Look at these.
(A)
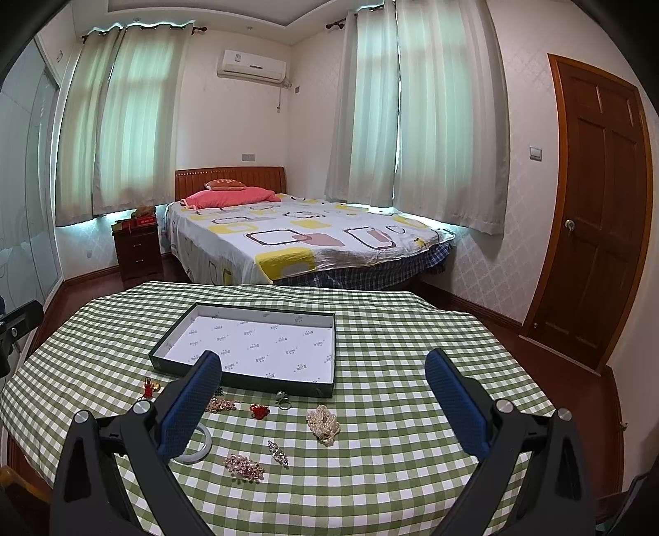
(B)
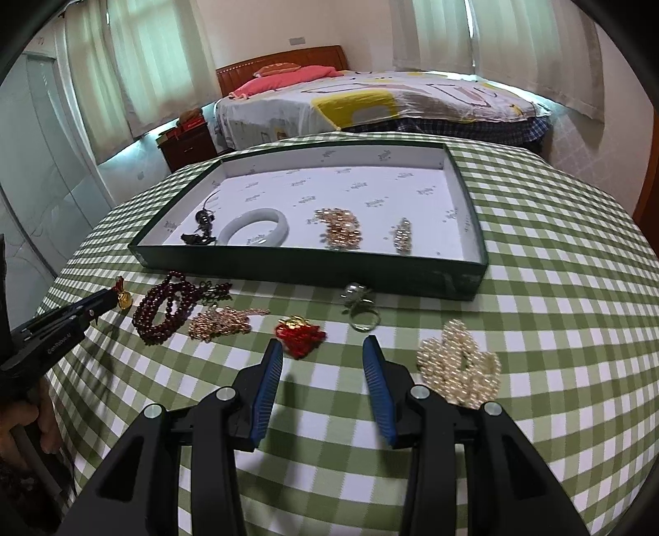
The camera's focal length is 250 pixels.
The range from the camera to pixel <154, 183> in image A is 1960 mm.
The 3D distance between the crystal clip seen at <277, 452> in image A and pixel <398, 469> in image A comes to 157 mm.
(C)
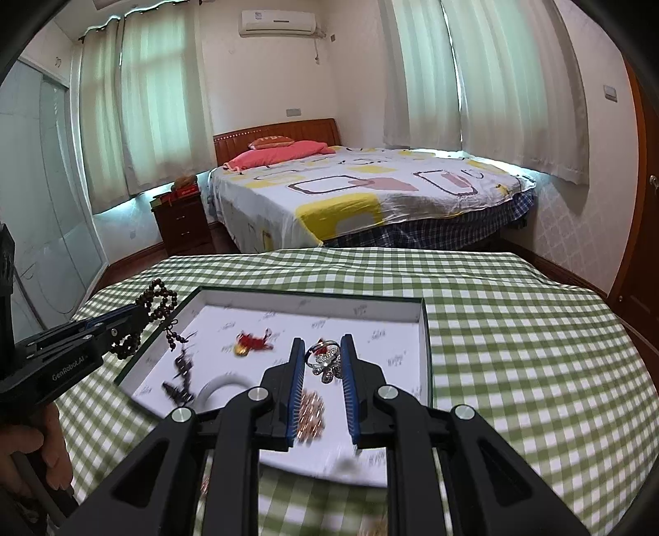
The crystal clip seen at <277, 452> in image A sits 269 mm from the camera.
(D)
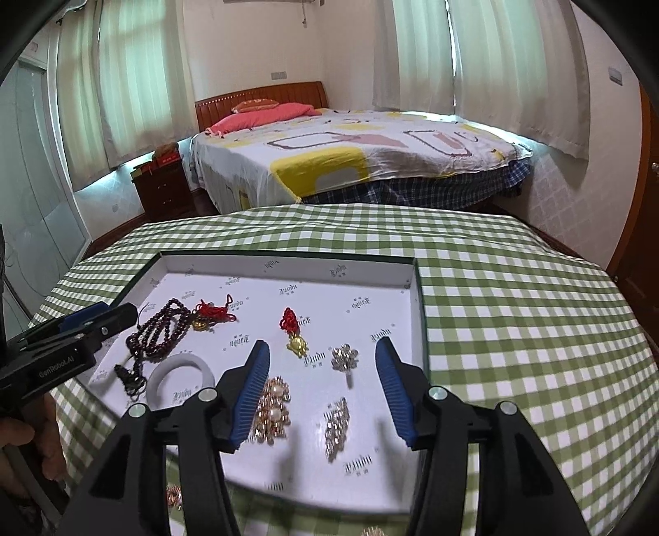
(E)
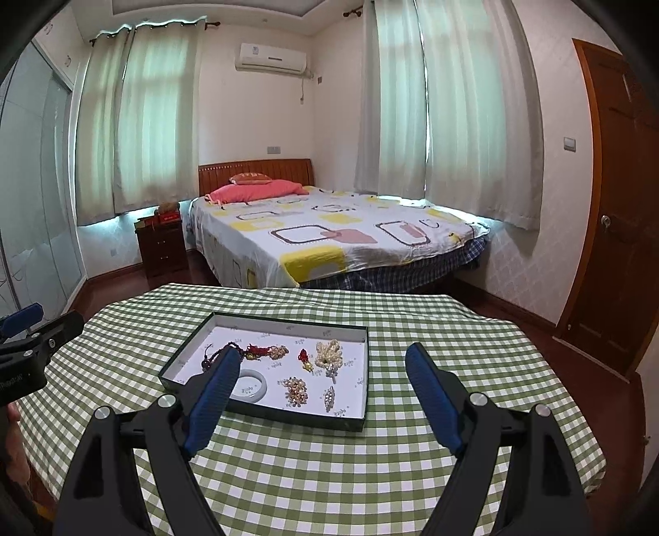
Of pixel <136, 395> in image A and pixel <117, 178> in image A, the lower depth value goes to pixel <136, 395> in image A.
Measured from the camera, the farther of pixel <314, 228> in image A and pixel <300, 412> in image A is pixel <314, 228> in image A.
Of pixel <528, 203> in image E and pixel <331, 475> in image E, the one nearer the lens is pixel <331, 475> in image E.
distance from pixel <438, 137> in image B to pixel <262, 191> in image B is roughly 383 mm
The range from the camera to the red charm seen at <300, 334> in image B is 140 mm.
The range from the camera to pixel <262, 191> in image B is 295 mm.
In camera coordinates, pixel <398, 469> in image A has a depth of 245 mm.
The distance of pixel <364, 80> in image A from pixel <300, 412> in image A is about 2400 mm.
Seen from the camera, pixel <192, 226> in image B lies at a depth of 277 mm.
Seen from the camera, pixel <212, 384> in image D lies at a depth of 181 mm.
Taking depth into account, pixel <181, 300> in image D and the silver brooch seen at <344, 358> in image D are 204 mm apart.
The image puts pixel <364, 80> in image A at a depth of 1656 mm.
